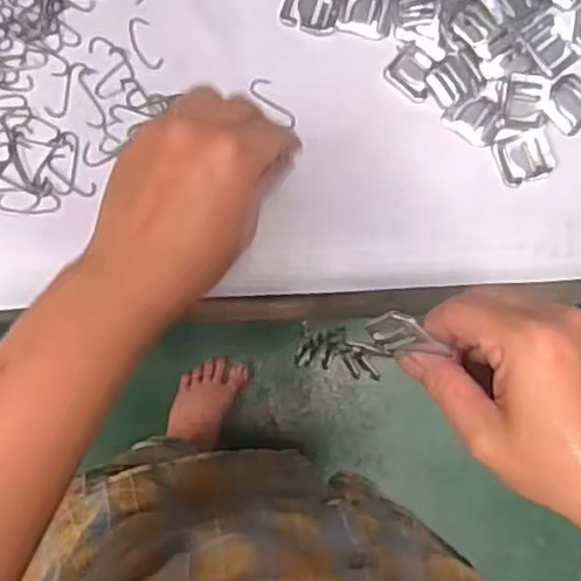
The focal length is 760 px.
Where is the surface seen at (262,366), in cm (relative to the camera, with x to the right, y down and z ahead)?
(-4.3, 12.1, 121.9)

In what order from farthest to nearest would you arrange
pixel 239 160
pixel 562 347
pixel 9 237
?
1. pixel 9 237
2. pixel 239 160
3. pixel 562 347

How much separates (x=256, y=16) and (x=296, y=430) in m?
0.838

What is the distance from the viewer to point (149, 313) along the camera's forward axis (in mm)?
332

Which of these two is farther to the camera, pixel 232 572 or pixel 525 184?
pixel 525 184

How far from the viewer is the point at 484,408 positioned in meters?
0.312

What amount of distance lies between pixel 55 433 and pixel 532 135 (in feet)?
1.086

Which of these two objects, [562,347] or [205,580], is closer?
[562,347]

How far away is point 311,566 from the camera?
0.361 metres

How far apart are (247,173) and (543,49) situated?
9.90 inches

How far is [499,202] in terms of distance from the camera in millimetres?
470

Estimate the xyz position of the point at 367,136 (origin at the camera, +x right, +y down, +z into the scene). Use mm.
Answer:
(49, -96, 474)

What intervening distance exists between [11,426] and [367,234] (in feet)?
0.770

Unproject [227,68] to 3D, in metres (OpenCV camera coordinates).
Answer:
(-0.038, -0.136, 0.471)

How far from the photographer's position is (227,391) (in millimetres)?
1200

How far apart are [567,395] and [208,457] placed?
0.304m

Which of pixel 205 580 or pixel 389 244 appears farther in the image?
pixel 389 244

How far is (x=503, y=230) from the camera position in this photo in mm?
468

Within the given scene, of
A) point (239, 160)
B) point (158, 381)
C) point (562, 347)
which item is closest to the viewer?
point (562, 347)

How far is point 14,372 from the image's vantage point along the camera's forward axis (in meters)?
0.323

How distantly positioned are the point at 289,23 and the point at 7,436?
11.75 inches

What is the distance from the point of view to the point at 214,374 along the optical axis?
1205 millimetres

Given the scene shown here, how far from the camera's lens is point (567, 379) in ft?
0.928
